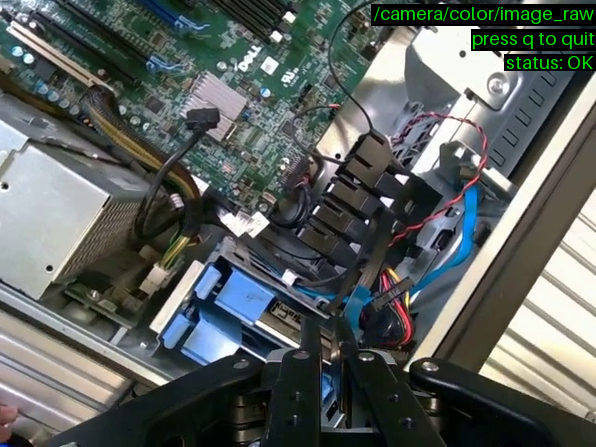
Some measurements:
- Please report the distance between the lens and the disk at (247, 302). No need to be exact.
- about 8 inches
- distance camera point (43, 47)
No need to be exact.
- about 11 inches
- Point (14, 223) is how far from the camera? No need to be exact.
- about 7 inches
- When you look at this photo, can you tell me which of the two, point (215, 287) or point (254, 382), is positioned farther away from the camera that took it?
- point (215, 287)
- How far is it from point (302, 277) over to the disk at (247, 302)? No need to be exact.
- about 3 inches
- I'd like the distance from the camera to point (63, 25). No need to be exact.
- about 12 inches
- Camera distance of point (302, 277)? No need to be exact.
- about 11 inches
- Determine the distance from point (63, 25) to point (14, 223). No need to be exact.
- about 8 inches
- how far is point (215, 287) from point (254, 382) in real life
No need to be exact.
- about 4 inches
